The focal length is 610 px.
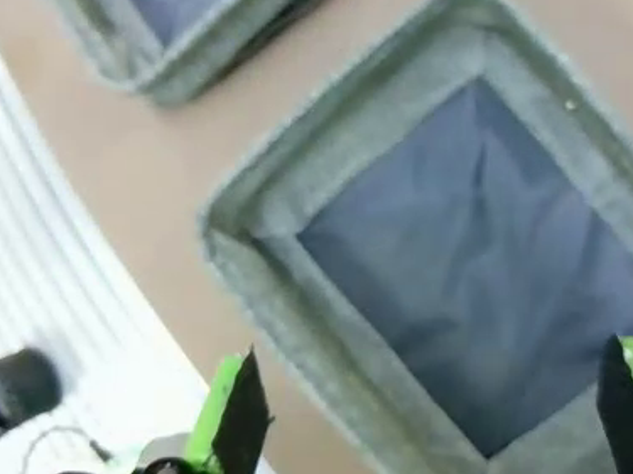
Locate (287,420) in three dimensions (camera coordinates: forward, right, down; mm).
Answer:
(436, -23, 133)

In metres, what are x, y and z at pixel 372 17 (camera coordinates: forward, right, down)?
(0.392, 0.035, -0.145)

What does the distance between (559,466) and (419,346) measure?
0.413 feet

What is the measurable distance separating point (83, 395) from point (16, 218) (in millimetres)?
212

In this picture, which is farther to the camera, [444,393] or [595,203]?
[444,393]

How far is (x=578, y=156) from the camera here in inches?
13.99

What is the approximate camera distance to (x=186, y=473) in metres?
0.101

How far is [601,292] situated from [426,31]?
197 millimetres

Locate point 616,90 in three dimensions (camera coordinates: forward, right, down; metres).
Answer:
(0.355, 0.191, -0.094)

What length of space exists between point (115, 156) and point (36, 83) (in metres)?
0.104

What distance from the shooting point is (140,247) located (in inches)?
17.82

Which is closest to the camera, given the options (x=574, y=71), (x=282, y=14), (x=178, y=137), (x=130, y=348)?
(x=574, y=71)

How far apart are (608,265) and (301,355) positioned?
19.9cm

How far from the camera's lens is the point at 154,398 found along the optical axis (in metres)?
0.626

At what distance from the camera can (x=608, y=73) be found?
355mm

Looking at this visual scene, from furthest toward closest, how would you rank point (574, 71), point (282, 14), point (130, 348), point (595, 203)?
1. point (130, 348)
2. point (282, 14)
3. point (595, 203)
4. point (574, 71)

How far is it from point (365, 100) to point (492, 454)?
0.251 m

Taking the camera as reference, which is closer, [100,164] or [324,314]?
[324,314]

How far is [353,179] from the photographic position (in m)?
0.396

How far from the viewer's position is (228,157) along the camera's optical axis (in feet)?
1.402

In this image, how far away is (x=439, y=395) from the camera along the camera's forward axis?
39.9 cm

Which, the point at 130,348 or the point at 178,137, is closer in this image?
the point at 178,137

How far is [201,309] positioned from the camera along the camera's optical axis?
0.445 meters
